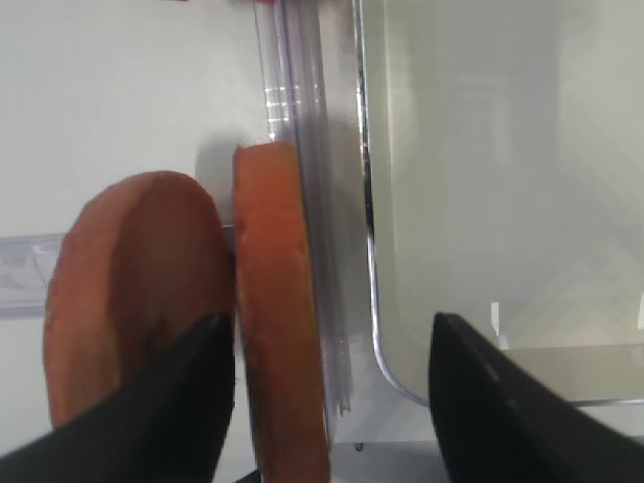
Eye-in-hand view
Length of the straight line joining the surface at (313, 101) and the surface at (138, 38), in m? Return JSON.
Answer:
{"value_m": 0.07}
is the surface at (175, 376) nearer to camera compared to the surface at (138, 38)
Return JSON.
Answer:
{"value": true}
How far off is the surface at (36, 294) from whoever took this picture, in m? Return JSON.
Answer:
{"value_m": 0.22}
